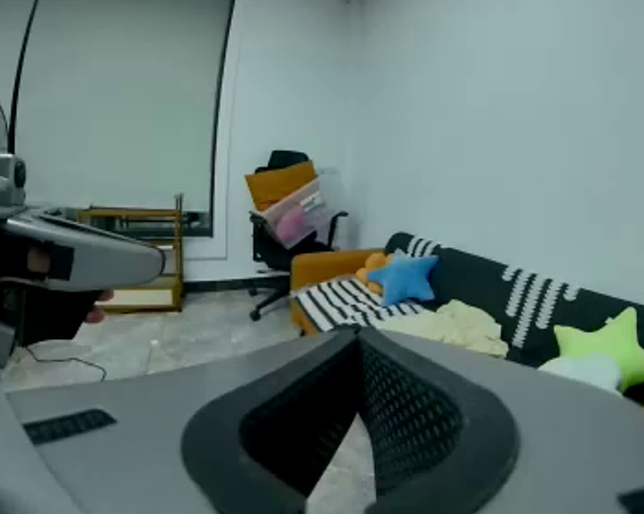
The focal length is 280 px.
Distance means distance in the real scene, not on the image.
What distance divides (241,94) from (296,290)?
1491 mm

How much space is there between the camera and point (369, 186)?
6.351ft

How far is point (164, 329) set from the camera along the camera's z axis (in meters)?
1.633

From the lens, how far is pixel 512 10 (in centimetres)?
72.0

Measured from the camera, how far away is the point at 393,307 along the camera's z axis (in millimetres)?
1269

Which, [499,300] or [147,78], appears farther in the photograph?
[147,78]

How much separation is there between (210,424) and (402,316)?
121.5 centimetres

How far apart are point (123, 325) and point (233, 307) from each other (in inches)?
28.63

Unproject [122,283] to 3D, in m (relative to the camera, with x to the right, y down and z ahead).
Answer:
(-0.116, 0.020, 0.150)

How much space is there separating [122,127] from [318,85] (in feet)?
5.098

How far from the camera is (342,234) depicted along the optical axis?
7.677 ft

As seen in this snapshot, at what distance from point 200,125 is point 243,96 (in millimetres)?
389

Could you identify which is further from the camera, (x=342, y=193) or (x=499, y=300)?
(x=342, y=193)

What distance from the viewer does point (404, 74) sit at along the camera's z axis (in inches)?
56.76

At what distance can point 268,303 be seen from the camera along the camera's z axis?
1.905m

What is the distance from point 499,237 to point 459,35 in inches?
41.23

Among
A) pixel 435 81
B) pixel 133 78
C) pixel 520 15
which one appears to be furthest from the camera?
pixel 133 78

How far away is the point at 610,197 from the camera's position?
614 millimetres

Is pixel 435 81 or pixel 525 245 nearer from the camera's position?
pixel 525 245

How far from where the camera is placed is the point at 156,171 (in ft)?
6.128

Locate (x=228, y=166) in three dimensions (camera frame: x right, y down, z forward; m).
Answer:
(-0.712, -0.651, 1.970)

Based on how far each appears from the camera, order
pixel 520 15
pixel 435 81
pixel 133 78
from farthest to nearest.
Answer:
pixel 133 78 → pixel 435 81 → pixel 520 15

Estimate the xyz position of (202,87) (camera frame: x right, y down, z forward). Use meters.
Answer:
(-0.946, -1.230, 1.793)
